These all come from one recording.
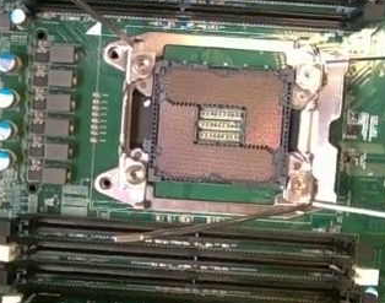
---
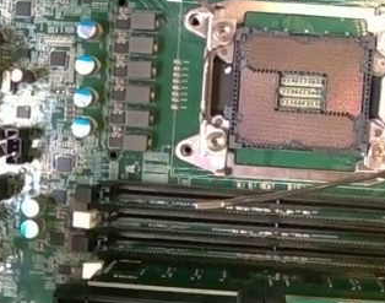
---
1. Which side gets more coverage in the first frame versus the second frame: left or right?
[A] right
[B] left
A
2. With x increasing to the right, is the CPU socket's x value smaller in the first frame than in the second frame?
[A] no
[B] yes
B
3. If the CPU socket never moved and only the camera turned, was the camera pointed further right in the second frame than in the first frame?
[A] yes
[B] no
B
